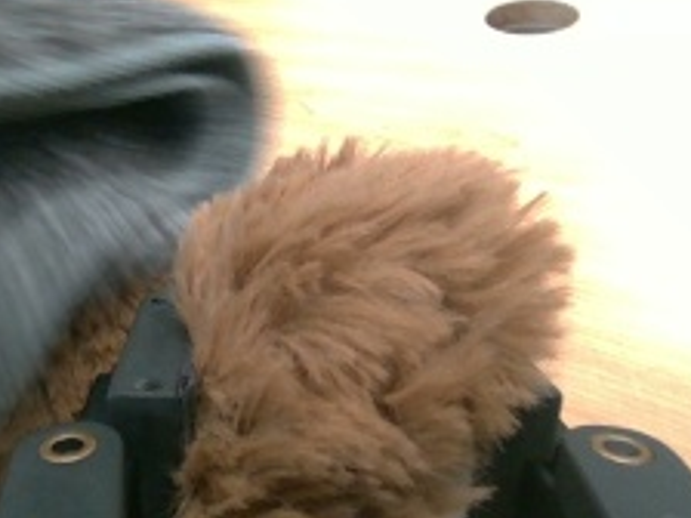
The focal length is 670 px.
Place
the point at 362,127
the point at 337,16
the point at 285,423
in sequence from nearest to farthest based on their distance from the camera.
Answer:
the point at 285,423
the point at 362,127
the point at 337,16

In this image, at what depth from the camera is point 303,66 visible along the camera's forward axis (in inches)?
15.13

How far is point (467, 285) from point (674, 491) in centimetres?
3.1

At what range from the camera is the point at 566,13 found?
0.407 m

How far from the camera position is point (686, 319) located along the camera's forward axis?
22.7cm

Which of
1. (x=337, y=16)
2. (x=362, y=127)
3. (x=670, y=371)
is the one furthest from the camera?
(x=337, y=16)

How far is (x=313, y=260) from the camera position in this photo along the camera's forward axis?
0.085 metres

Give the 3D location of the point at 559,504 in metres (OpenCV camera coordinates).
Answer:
(0.023, 0.026, 0.074)

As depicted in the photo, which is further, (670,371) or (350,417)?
(670,371)

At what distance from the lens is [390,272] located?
0.084 m

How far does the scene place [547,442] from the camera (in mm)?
79

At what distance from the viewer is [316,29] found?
0.419 metres

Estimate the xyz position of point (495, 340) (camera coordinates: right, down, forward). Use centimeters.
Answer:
(1.7, 1.0, 8.3)

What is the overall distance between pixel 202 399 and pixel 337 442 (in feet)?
0.054

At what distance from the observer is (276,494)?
7.2cm

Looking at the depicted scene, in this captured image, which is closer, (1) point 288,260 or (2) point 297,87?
(1) point 288,260

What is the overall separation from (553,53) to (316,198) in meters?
0.316

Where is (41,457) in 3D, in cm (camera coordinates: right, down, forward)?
(-3.1, 2.0, 6.4)

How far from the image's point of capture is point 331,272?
0.084 meters

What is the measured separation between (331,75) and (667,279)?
205 mm

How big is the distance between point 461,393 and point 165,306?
0.040 metres

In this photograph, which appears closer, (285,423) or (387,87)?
(285,423)
